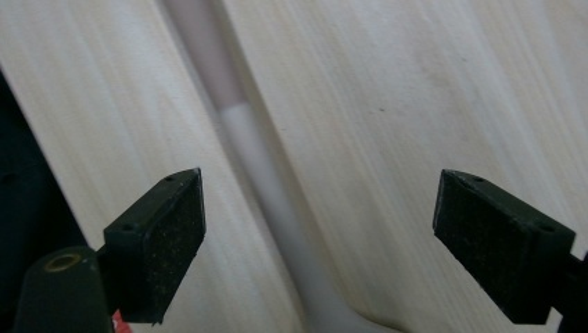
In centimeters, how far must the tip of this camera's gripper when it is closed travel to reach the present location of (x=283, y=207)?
3.5

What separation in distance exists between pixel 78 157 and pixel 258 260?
0.337 ft

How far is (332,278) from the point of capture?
0.142 meters

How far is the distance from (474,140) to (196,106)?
0.131 metres

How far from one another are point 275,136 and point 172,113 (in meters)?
0.051

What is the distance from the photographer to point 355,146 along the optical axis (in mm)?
140

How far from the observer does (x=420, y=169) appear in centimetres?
13.8

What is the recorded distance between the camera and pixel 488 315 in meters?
0.138

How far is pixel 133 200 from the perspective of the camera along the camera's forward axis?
14.7 centimetres

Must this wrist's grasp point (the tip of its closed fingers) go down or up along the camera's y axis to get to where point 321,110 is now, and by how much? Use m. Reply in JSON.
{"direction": "up", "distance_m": 0.033}

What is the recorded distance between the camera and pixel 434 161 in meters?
0.138

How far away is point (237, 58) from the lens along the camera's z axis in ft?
0.469

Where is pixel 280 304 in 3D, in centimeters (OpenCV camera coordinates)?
(-0.6, 6.6, 14.3)

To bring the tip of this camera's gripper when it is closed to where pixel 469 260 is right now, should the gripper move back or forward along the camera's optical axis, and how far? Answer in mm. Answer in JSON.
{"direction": "back", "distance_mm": 29}

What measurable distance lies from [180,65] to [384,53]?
0.097m

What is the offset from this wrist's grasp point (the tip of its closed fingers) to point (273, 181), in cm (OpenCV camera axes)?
(-1.8, 0.0, 3.0)

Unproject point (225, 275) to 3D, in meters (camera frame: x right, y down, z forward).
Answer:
(-0.033, 0.052, 0.144)

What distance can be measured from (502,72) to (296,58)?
94 millimetres

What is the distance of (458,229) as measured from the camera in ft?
0.286

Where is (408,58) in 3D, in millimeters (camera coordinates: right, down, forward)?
(53, -49, 138)

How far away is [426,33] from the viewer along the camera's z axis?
0.138 m
